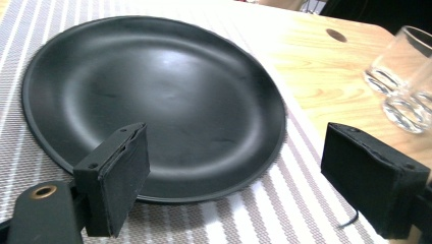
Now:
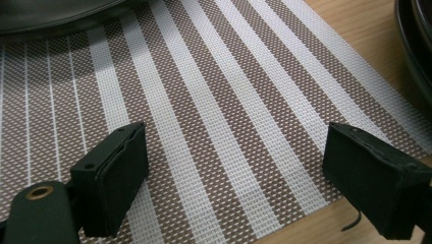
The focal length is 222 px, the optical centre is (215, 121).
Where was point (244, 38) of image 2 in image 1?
[311, 209]
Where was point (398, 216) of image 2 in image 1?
on the gripper
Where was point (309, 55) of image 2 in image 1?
[357, 237]
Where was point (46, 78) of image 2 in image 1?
[163, 224]
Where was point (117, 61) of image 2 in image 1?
[221, 215]
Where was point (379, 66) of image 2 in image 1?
out of view
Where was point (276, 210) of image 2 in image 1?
out of view
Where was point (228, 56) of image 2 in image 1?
[303, 227]
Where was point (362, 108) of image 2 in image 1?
out of view
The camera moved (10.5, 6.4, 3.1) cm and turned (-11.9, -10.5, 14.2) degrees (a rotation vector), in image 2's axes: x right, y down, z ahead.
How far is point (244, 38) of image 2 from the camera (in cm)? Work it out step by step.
Match in image 1: (311, 209)
Lens distortion: small
Without the rotation = (311, 209) rotated by (11.9, 10.5, -14.2) degrees = (372, 134)
Disparity in x = 372 - 244 = 128 px
Pixels from centre = 372 - 215 = 157 px
Depth = (focal length × move right - pixels from centre × move ahead) / disparity = (222 × 10.5 - 157 × 3.1) / 128 = (2331 - 486.7) / 128 = 1844.3 / 128 = 14.4 cm
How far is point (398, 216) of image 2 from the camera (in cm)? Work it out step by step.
Match in image 1: it moves with the camera, so can't triangulate
Depth by eye ≈ 5.9 cm
